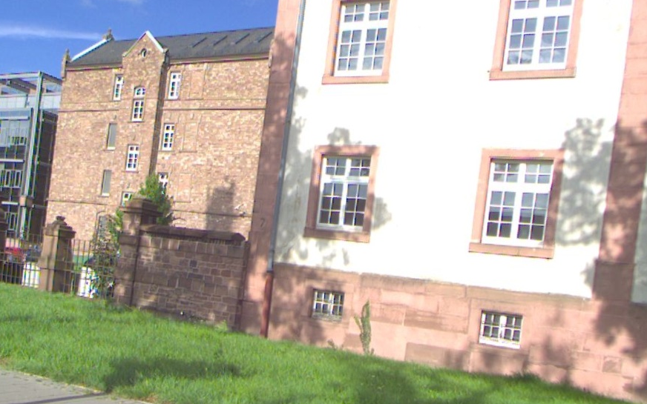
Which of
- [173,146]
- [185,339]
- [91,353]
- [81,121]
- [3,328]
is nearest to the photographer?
[91,353]

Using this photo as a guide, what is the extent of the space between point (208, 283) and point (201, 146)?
40.6 m

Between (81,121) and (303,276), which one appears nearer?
(303,276)

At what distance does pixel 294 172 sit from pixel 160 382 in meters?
9.86

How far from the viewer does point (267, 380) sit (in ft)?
28.6

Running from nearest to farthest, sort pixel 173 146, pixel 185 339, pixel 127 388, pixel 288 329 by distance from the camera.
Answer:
pixel 127 388 < pixel 185 339 < pixel 288 329 < pixel 173 146

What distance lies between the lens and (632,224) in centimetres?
1364

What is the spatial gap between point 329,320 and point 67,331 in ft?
22.5

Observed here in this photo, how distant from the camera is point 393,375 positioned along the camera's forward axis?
1002cm

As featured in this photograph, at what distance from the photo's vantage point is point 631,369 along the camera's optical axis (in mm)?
13189

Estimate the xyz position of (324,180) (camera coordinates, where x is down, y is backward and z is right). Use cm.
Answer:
(-44, -1672, 0)

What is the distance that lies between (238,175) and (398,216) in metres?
39.9

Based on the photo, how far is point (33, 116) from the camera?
66.5 metres

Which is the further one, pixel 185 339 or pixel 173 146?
pixel 173 146

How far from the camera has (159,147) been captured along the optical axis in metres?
58.8

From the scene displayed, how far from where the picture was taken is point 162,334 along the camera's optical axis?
1187 cm

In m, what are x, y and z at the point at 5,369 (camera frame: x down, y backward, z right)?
(1.82, -7.95, -3.63)

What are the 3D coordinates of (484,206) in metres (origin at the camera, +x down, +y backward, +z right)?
(0.11, -14.92, 3.16)

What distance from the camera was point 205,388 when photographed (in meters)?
7.36

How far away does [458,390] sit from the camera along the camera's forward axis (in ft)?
32.0

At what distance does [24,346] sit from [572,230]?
9952 millimetres

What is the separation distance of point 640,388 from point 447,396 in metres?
5.81
